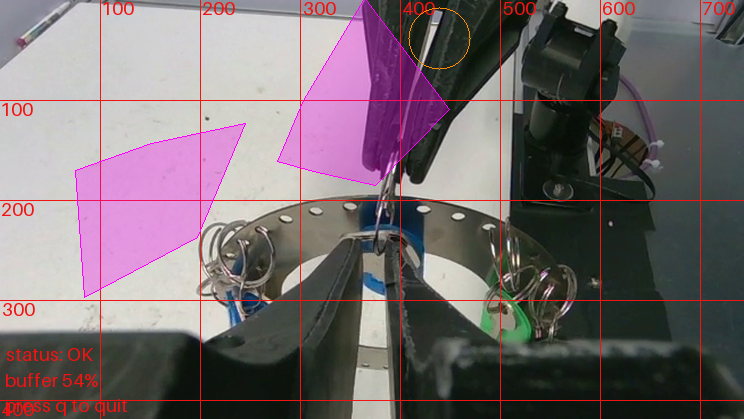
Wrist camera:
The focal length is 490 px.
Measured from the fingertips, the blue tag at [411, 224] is 2 centimeters away.
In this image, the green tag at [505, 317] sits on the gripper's right.
